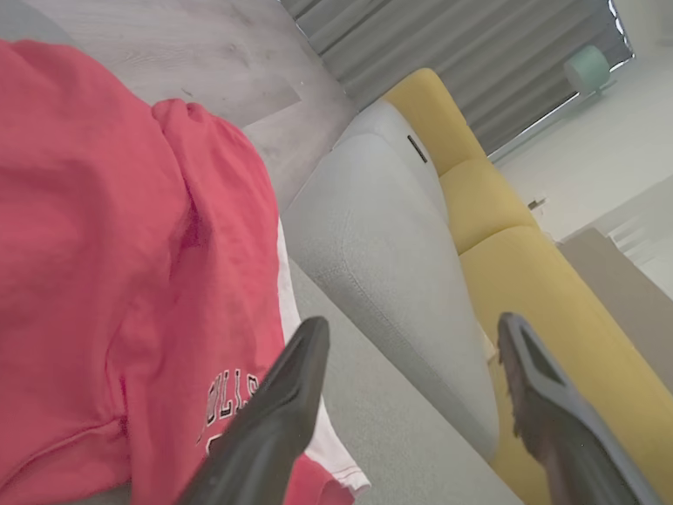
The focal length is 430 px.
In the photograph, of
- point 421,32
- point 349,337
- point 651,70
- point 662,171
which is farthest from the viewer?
point 421,32

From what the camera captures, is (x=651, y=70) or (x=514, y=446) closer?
(x=514, y=446)

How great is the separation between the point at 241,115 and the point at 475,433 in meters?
1.287

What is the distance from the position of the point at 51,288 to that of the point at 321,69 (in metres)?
3.446

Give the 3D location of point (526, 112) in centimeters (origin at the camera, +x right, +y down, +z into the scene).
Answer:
(161.2, -119.4, 350.3)

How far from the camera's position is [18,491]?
0.523ft

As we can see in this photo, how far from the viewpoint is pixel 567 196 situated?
216.6 cm

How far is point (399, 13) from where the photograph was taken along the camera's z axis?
3.359 m

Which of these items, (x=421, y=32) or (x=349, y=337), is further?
(x=421, y=32)

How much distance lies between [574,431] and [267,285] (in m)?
0.229

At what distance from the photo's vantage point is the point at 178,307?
21.1 centimetres

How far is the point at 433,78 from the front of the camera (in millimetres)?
2780

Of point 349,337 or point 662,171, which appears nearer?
point 349,337

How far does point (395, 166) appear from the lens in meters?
1.353

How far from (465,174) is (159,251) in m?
2.512

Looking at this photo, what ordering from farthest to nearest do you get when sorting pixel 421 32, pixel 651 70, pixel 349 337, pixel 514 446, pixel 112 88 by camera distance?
pixel 421 32, pixel 651 70, pixel 514 446, pixel 349 337, pixel 112 88

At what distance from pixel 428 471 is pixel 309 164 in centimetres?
162.2

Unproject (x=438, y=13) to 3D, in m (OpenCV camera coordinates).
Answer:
(0.789, -1.832, 3.315)

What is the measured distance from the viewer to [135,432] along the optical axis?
18.4cm

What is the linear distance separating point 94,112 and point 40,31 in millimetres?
249

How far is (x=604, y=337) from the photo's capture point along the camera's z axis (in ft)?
3.031

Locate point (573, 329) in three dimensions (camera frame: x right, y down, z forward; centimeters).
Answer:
(59.5, 19.1, 98.2)

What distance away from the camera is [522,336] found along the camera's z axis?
0.293 ft
